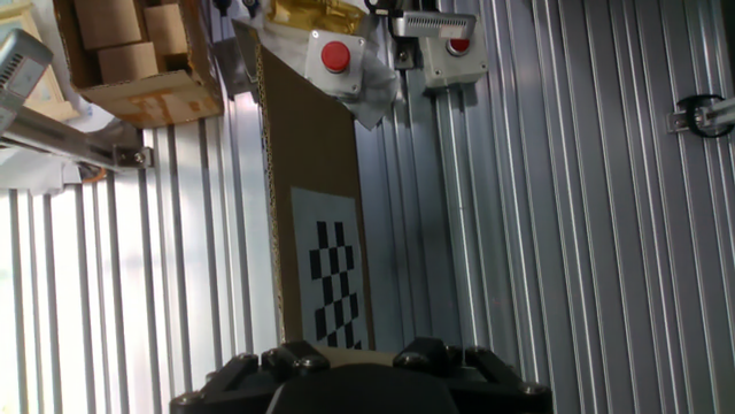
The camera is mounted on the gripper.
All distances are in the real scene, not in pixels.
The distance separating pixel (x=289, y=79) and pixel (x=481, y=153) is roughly 32.9 centimeters.
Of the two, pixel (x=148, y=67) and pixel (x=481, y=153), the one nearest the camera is pixel (x=148, y=67).
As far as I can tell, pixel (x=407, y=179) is 72.0 centimeters from the camera.
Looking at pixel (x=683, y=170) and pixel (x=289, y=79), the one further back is pixel (x=683, y=170).
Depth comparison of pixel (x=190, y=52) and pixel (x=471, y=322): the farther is pixel (x=471, y=322).
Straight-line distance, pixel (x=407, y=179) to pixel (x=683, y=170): 40.7 centimeters.
